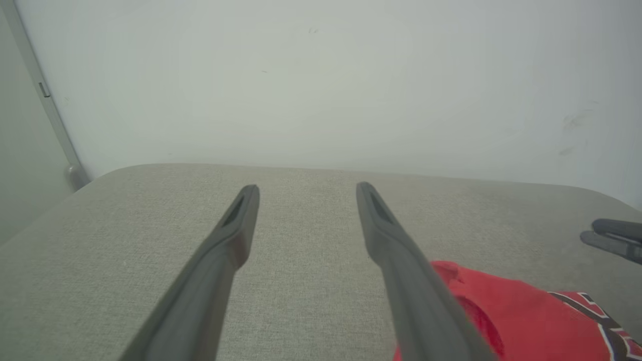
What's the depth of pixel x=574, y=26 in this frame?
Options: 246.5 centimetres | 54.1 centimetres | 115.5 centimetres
54.1 centimetres
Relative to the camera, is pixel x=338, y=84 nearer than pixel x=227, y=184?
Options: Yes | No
No
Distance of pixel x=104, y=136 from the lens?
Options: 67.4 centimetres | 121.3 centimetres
67.4 centimetres
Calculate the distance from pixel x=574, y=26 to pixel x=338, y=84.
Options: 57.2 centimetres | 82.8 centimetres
57.2 centimetres
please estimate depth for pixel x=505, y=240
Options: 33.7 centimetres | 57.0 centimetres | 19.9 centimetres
33.7 centimetres
